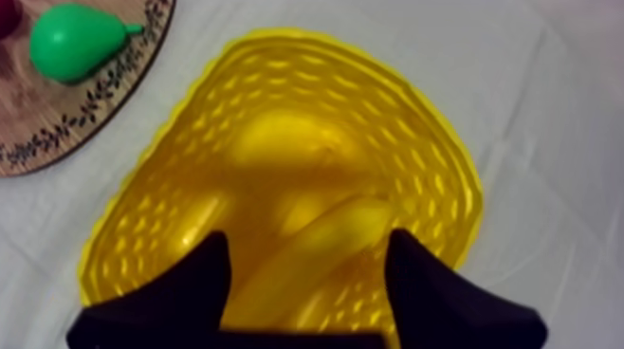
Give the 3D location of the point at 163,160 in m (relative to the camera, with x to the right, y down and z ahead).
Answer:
(-0.082, -0.008, 0.193)

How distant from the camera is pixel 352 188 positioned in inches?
11.66

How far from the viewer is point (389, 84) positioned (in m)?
0.210

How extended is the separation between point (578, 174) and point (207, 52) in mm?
427

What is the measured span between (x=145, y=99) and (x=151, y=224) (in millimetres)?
112

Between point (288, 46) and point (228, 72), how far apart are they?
0.037 m

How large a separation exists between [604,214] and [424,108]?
0.366 m

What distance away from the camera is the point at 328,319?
27.0cm

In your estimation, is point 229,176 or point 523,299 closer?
point 229,176

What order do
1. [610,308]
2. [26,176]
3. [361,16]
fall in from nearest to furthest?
[26,176] → [361,16] → [610,308]

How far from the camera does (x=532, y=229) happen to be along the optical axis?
0.337m

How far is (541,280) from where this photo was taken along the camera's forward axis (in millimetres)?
334

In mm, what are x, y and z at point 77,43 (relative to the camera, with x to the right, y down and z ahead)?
(-172, -96, 218)

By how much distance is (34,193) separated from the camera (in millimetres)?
244

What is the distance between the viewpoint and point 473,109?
334 mm

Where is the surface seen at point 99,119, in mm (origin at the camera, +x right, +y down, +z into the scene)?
(-168, -43, 253)

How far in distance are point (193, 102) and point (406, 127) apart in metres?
0.134

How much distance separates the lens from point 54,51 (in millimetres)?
210

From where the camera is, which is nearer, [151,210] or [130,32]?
[151,210]

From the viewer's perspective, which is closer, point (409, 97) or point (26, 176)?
point (409, 97)

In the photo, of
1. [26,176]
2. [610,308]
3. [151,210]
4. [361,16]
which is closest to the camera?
[151,210]

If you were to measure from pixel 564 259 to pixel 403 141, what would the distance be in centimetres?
27.6

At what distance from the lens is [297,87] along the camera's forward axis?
254 millimetres
